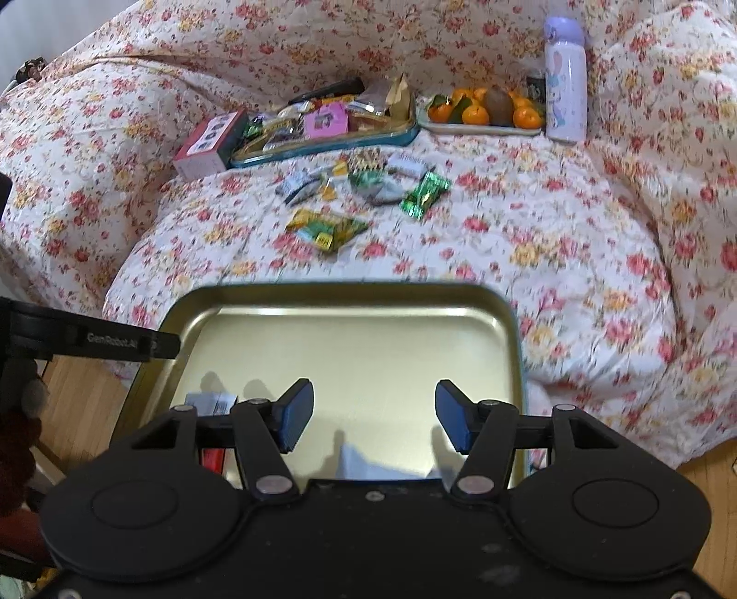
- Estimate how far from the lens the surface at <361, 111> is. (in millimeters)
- It's about 466 mm away.
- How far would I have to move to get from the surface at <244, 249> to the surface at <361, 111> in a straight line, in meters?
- approx 0.276 m
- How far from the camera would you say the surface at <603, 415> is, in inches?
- Approximately 9.7 in.
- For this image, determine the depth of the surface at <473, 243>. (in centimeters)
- 31.8 cm or so.
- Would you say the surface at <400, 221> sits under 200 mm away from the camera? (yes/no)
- no
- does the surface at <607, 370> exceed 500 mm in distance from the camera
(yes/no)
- no
